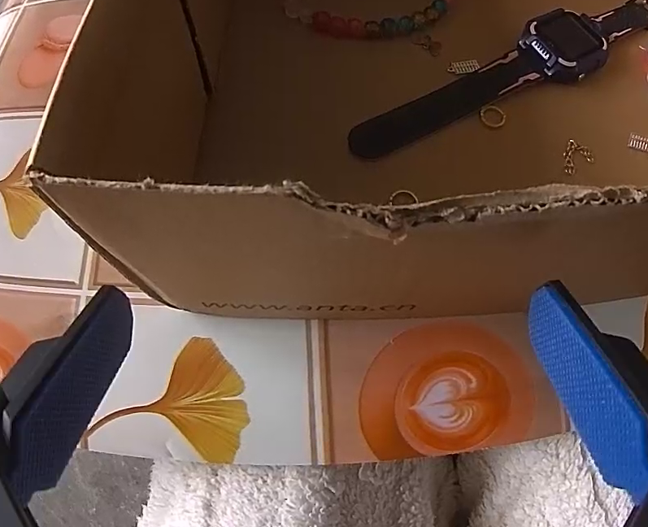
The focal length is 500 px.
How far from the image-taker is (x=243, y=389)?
0.191 metres

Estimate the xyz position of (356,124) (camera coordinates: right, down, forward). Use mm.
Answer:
(16, -68, 236)

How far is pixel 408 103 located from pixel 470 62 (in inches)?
1.96

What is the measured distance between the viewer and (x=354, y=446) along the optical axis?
18.7 cm

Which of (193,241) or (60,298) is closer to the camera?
(193,241)

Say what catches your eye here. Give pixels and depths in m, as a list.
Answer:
- tiled worktop (248,392): 0.191 m
- cardboard box (297,254): 0.124 m

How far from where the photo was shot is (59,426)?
0.257 feet

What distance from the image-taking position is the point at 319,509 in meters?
0.191

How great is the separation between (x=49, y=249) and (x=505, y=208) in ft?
0.652

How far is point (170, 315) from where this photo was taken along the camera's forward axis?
200 millimetres

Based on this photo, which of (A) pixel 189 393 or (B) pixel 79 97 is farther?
(A) pixel 189 393

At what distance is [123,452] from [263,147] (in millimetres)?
154

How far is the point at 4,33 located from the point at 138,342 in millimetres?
235

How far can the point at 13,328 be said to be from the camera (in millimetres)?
194

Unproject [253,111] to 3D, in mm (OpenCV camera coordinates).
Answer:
(-36, -76, 240)

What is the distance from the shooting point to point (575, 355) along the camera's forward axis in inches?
3.53

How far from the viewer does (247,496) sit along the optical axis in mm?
195
